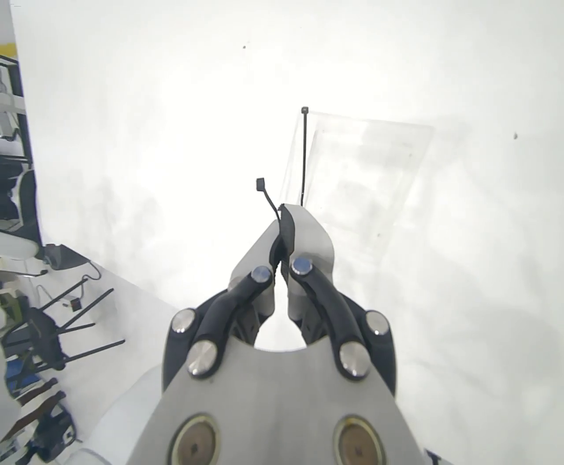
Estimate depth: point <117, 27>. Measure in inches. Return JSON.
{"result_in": 10.6}
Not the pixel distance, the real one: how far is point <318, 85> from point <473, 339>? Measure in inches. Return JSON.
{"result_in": 10.1}
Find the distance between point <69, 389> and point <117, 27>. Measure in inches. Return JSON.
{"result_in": 192.9}
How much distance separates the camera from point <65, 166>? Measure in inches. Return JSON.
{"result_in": 15.4}
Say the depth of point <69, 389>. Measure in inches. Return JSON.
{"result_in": 114.5}
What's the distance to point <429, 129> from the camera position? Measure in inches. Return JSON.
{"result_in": 6.1}
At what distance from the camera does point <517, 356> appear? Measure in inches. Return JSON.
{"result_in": 6.1}
